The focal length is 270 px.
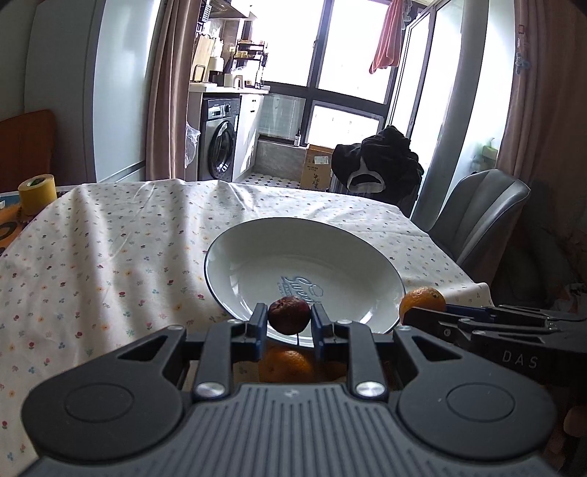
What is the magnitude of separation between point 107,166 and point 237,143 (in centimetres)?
143.4

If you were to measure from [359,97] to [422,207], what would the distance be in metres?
1.684

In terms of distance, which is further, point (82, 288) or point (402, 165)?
point (402, 165)

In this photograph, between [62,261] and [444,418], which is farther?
[62,261]

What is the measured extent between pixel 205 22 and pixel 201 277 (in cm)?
172.5

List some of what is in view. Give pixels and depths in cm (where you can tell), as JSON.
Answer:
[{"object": "grey chair", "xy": [484, 213]}, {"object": "dark red-brown wrinkled fruit", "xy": [289, 314], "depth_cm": 13.0}, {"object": "flowered tablecloth", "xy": [110, 257], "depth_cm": 27.1}, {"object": "white plate", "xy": [294, 250], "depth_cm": 33.4}]

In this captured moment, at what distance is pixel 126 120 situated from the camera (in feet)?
2.760

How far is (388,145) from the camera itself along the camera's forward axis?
3.727 ft

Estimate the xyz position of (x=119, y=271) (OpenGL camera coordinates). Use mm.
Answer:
(-189, -30, -258)

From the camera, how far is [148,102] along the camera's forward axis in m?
0.931

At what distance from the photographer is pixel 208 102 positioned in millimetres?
1420

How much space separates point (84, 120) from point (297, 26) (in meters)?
2.431

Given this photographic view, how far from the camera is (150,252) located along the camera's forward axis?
298 mm

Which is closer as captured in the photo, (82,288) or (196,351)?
(196,351)

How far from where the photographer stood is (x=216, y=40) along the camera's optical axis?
1.984 metres

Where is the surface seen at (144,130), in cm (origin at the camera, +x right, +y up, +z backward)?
(-62.6, 49.4, -97.7)

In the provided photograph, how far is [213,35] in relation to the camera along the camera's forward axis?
1.992 meters

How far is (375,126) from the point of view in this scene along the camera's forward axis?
8.205 ft
